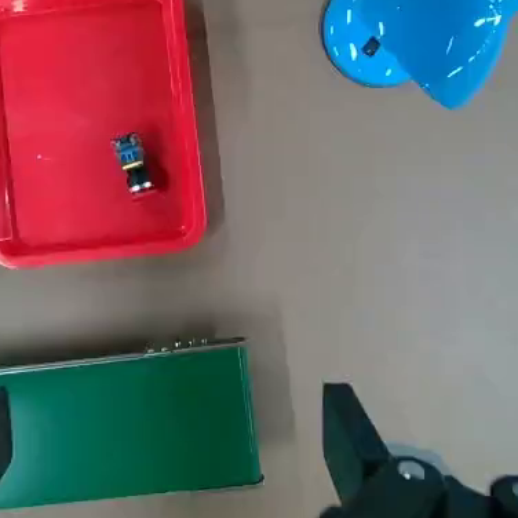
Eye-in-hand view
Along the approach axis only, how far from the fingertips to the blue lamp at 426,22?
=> ~20.5 centimetres
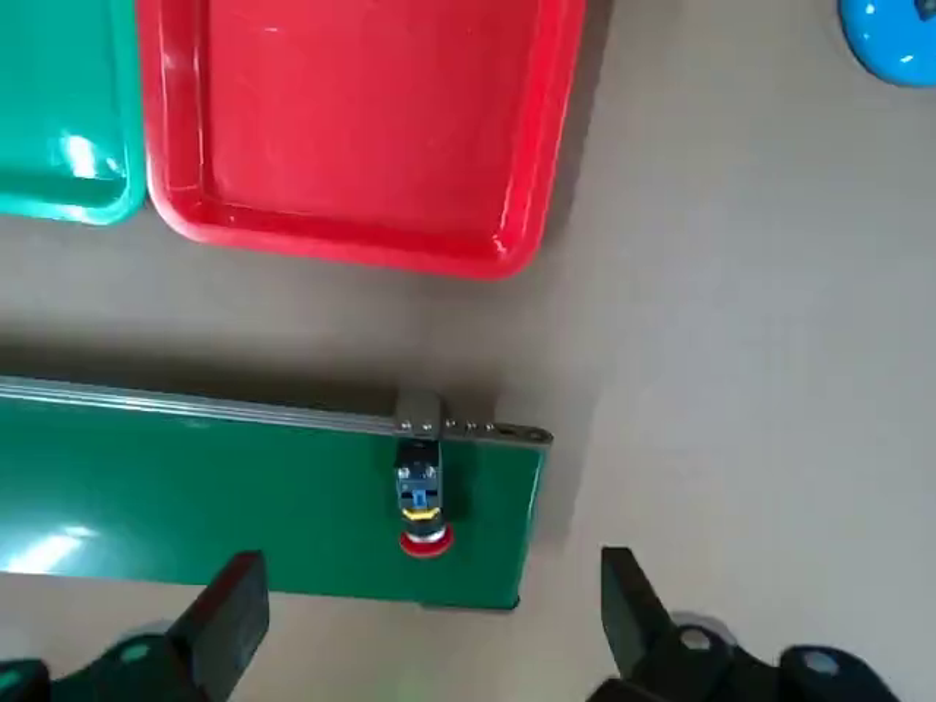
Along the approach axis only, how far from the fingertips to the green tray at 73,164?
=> ~25.1 centimetres
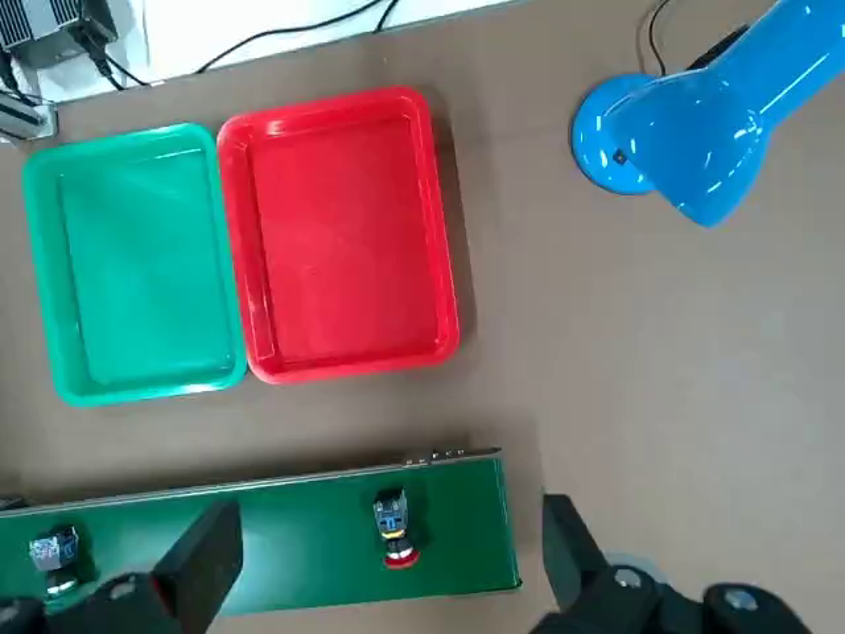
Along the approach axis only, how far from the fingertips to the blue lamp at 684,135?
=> ~17.7 centimetres
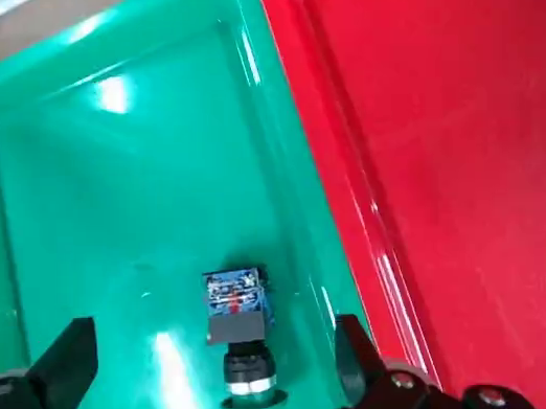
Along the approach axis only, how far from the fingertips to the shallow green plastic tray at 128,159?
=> ~13.7 centimetres
